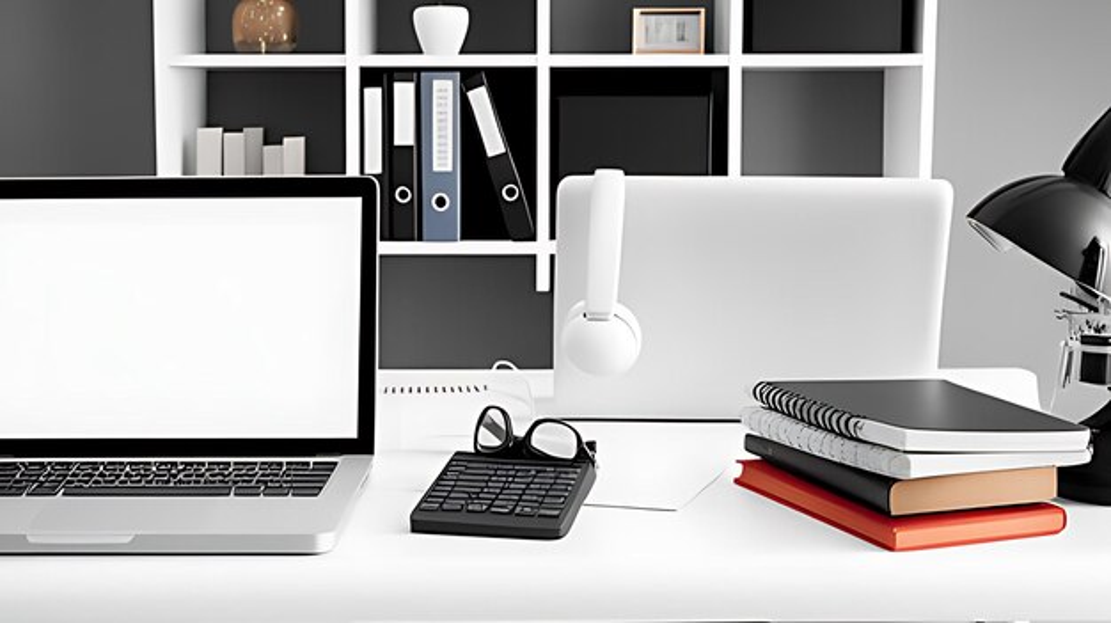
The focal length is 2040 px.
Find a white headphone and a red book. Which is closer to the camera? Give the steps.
White headphone: pixel (600, 307), depth ≈ 161.7 cm
Red book: pixel (902, 524), depth ≈ 139.7 cm
Depths: 139.7 < 161.7
Closer to the camera: red book
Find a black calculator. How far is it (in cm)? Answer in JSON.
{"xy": [504, 497], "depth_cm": 145.1}
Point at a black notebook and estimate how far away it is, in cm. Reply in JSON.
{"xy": [920, 414], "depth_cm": 146.7}
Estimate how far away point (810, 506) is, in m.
1.476
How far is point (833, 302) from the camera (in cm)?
182.0
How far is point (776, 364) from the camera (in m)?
1.834
